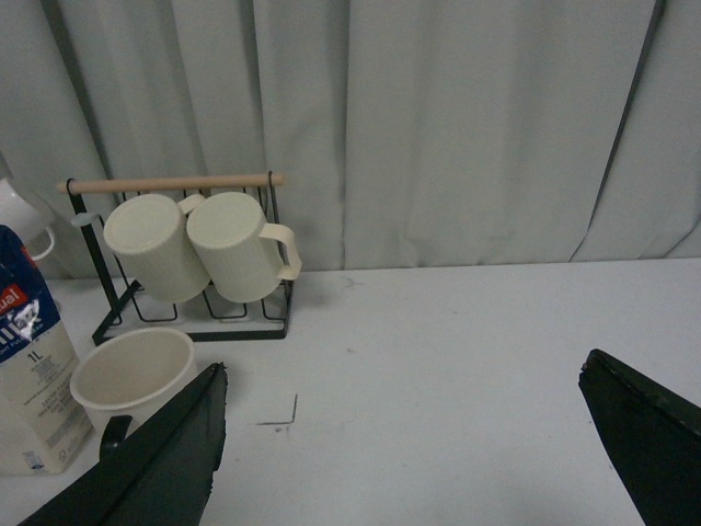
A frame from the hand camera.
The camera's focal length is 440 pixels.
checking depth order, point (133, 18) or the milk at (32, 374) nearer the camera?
The milk at (32, 374).
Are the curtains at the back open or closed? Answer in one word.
Closed
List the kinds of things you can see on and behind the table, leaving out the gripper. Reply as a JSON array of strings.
["mugs", "rack", "carton", "table", "curtain"]
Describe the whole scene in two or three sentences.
A white table stands in front of a pale grey curtain, with most of its right side left empty. On the left are several light-coloured mugs, some of them on a black wire rack with a wooden bar, and a blue and white carton. Dark gripper fingers reach in from the lower left and the right edge.
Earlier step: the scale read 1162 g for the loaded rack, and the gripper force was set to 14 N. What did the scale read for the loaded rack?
1162 g
